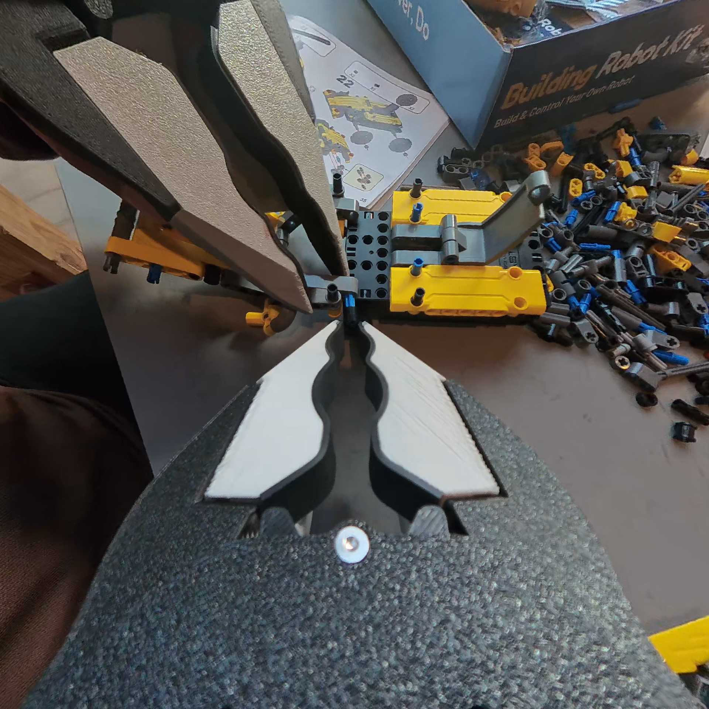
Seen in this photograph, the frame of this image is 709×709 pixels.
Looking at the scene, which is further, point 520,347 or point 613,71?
point 613,71

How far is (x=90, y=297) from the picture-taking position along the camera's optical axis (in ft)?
1.020

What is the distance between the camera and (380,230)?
0.166m

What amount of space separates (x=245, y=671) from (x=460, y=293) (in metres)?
0.141

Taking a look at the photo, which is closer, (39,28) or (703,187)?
(39,28)

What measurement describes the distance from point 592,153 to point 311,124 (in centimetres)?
20.2

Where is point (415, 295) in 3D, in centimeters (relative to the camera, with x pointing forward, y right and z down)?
(13.8, 2.8, -2.7)

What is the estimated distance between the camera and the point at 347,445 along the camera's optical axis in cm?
15.2

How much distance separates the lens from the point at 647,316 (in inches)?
6.48

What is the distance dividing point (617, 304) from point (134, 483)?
33.3 centimetres

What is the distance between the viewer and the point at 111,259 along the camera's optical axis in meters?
0.137

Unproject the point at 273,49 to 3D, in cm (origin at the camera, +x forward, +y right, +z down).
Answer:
(10.8, -2.9, -11.0)

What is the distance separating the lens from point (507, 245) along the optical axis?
0.432 feet

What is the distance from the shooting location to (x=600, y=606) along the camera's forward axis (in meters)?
0.048

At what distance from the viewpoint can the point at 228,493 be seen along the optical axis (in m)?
0.064

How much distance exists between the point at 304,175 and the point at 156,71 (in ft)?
0.167

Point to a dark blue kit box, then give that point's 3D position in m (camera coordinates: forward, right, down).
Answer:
(575, 76), at (0.183, 0.136, -0.171)

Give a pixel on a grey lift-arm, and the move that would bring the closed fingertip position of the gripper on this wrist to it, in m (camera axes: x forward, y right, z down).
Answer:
(337,286), offset (-0.009, -0.008, -0.019)

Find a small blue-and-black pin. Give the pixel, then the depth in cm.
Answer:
[350,307], 14.5 cm

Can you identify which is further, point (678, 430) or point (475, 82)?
point (475, 82)
